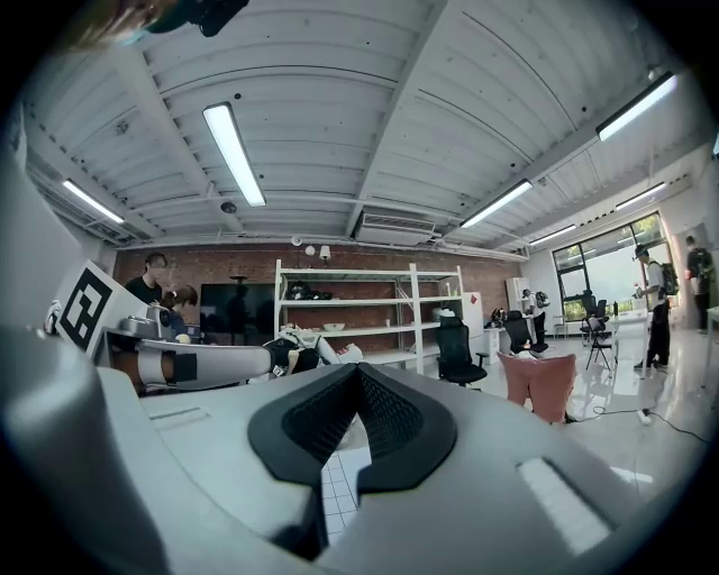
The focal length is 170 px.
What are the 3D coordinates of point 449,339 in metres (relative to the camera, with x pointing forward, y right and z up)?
(2.168, 1.277, -0.815)

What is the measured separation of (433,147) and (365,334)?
7.813 feet

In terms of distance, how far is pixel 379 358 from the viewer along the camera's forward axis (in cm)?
232.5

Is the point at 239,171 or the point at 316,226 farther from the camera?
the point at 316,226

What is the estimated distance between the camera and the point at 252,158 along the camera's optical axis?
140.4 cm

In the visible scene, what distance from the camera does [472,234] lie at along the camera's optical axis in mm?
3389

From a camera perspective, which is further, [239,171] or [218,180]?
[218,180]

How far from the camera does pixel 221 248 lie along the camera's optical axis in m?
2.569

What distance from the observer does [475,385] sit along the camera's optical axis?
2032 mm

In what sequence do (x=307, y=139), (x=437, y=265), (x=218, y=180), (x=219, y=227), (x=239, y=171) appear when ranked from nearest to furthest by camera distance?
(x=239, y=171) → (x=307, y=139) → (x=218, y=180) → (x=219, y=227) → (x=437, y=265)

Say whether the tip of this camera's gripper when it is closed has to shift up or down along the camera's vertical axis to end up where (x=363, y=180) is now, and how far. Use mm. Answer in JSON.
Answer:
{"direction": "up", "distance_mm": 1238}

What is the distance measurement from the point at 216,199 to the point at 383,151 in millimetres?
2015

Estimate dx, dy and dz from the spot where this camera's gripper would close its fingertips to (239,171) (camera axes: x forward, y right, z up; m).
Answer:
(1.066, -1.071, 1.053)

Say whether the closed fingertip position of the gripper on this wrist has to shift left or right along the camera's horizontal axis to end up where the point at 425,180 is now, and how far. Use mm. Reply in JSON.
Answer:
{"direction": "right", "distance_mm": 856}

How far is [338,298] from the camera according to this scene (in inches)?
111.52

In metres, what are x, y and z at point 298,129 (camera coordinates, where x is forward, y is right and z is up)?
(1.193, -0.565, 1.406)

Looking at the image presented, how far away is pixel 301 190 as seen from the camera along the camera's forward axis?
80.56 inches

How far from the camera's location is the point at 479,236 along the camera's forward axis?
11.472 feet

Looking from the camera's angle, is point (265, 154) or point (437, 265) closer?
point (265, 154)

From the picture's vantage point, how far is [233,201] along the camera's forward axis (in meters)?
2.029

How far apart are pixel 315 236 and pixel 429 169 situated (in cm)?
204.0

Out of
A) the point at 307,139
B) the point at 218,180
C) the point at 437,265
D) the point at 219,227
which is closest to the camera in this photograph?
the point at 307,139

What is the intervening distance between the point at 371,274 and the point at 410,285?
1.075 m

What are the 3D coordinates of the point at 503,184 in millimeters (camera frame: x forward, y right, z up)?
(1765, 2040, 1383)

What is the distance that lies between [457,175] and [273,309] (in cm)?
302.6

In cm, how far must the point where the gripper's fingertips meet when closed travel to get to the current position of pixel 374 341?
283.4

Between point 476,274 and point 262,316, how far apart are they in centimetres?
458.2
